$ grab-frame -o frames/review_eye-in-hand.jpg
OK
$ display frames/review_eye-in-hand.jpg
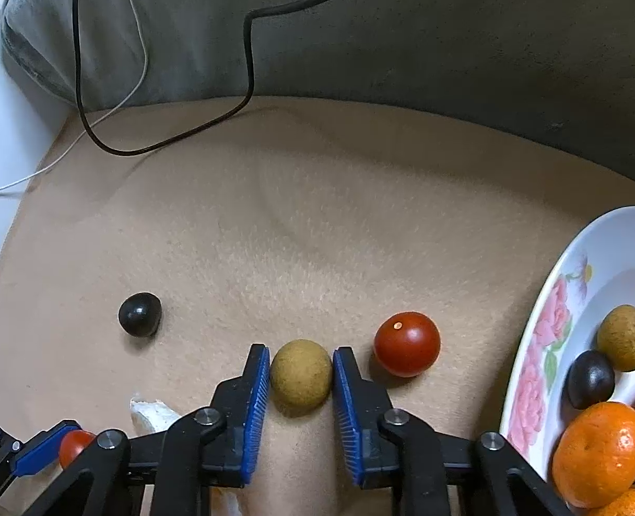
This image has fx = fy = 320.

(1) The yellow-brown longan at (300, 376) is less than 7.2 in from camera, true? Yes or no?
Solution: Yes.
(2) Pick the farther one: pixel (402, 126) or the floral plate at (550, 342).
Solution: Pixel (402, 126).
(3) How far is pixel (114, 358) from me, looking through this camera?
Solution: About 5.9 in.
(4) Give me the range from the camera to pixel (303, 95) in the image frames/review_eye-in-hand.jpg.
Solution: About 7.6 in.
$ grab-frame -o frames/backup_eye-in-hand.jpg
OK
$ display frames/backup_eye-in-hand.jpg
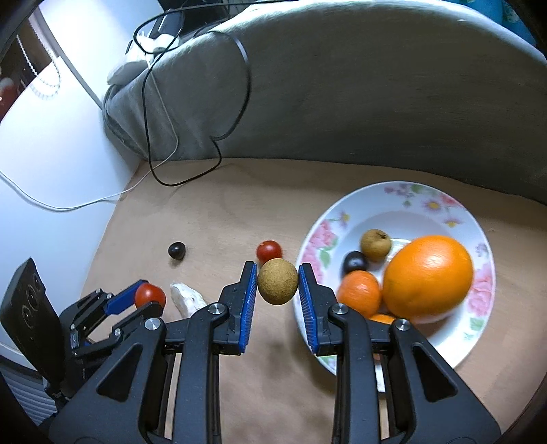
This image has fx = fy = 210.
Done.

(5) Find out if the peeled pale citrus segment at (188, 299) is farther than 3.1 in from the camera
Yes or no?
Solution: Yes.
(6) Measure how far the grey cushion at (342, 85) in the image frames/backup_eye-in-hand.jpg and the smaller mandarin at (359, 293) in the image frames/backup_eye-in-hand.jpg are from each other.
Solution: About 6.7 in.
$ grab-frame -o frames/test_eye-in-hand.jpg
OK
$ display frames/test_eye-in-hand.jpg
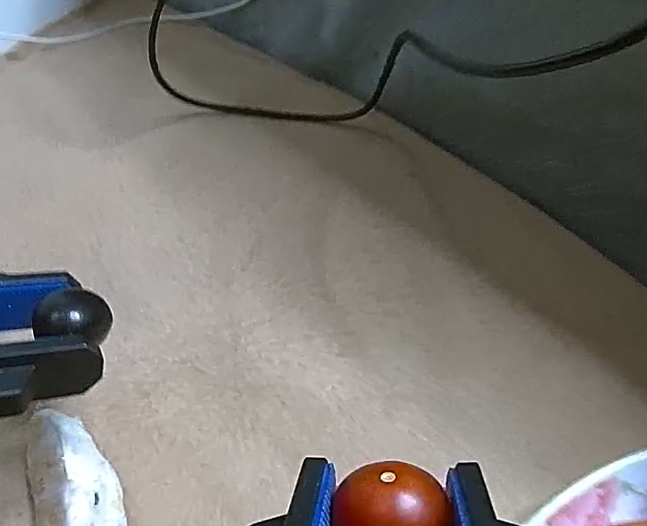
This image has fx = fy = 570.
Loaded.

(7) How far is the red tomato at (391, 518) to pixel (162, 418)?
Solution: About 4.5 in.
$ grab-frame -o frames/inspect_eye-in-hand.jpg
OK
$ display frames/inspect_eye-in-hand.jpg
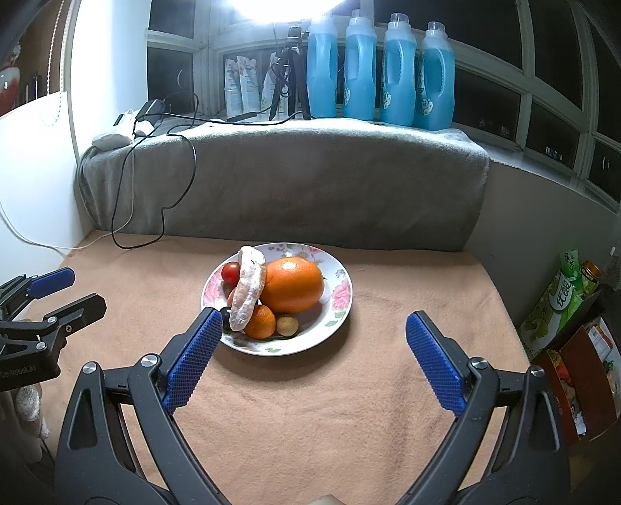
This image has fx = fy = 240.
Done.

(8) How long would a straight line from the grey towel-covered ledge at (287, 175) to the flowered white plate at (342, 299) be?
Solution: About 7.3 in.
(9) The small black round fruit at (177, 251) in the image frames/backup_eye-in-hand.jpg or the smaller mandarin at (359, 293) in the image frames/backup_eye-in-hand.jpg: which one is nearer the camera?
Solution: The smaller mandarin.
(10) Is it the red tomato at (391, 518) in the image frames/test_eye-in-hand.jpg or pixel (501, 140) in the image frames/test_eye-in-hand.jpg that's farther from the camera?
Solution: Pixel (501, 140) in the image frames/test_eye-in-hand.jpg.
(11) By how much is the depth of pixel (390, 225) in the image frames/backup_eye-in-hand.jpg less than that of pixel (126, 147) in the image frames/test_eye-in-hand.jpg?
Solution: 4.3 in.
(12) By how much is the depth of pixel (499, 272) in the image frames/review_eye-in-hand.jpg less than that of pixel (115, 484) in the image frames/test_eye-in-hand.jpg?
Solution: 1.7 in.
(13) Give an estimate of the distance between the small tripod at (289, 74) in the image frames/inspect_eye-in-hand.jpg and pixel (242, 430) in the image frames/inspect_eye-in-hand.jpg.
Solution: About 20.1 in.
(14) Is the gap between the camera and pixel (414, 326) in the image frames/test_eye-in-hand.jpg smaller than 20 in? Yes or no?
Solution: Yes.
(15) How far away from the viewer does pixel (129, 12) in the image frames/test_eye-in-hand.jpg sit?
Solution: About 15.2 in.
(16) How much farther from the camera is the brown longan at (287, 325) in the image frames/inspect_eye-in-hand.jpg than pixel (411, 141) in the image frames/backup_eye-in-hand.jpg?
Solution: 2.4 in.
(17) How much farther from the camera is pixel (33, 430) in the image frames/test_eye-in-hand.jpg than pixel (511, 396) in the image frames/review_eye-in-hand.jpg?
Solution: 3.9 in.
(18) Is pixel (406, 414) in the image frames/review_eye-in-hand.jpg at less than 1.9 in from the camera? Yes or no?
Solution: No.
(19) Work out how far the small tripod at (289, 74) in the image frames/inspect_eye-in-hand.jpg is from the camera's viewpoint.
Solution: About 13.8 in.
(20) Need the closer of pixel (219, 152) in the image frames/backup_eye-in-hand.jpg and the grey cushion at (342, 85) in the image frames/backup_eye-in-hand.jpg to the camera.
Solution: The grey cushion at (342, 85) in the image frames/backup_eye-in-hand.jpg.
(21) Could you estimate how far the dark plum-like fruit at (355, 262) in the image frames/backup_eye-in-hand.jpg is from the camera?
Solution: About 6.4 in.
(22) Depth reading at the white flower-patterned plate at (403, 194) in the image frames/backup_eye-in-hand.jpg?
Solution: About 6.7 in.
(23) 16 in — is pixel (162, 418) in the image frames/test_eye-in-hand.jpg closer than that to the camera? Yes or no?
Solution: Yes.
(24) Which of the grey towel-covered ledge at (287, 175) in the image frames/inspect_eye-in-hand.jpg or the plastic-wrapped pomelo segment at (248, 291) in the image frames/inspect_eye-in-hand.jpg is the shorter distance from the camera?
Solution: The plastic-wrapped pomelo segment.
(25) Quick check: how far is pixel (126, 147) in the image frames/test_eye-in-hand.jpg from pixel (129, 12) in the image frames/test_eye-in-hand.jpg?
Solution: About 6.8 in.
